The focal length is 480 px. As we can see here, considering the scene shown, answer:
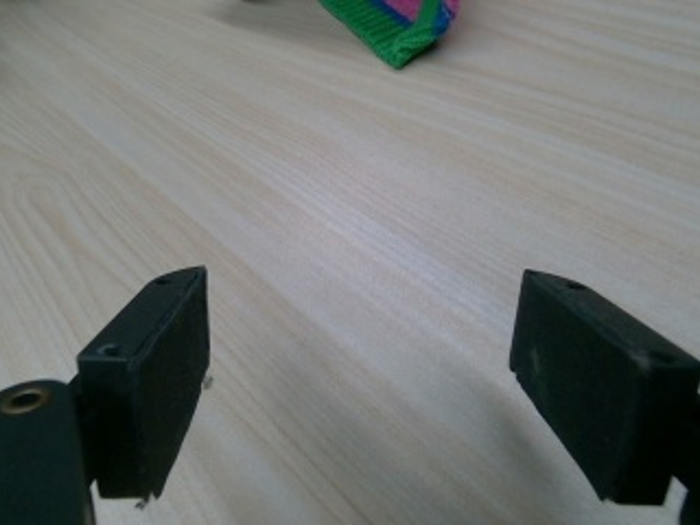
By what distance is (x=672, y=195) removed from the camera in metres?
0.14

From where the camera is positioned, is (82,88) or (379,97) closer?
(379,97)

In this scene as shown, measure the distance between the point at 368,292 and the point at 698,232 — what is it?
0.09m

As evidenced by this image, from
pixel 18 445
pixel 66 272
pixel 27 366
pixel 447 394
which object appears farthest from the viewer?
pixel 66 272

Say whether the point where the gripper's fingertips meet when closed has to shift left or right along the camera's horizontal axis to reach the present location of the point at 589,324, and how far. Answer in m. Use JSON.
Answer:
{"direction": "right", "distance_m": 0.036}

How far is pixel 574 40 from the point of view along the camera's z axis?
19.1 centimetres

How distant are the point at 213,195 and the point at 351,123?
0.06 meters

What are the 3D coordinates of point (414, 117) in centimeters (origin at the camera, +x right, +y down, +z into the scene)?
(2.4, -5.5, 18.1)

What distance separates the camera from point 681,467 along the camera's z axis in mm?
67

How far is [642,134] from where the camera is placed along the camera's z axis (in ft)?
0.52

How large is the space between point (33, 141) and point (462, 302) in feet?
0.71

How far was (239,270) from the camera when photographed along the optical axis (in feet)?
0.50

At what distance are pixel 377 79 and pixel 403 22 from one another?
3.6cm

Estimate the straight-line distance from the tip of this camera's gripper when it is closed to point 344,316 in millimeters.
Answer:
27

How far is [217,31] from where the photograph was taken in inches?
9.72

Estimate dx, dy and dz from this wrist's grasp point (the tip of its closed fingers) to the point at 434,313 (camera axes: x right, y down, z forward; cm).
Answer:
(2.3, 0.8, 2.1)

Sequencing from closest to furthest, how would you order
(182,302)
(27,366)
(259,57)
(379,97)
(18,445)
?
(18,445) → (182,302) → (27,366) → (379,97) → (259,57)

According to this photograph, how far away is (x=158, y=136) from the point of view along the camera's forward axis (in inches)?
7.98

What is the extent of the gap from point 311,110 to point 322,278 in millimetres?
83

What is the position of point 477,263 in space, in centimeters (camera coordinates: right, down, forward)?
(3.7, 0.0, 14.1)

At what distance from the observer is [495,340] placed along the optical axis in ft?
0.42

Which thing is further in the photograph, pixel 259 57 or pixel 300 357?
pixel 259 57

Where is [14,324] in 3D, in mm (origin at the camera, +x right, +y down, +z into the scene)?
(-117, 22, 156)

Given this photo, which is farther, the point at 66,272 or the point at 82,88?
the point at 82,88

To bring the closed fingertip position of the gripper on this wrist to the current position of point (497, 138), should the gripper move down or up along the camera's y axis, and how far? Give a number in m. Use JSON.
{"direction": "up", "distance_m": 0.049}

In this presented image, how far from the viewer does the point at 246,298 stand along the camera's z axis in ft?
0.48

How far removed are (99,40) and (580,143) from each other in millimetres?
263
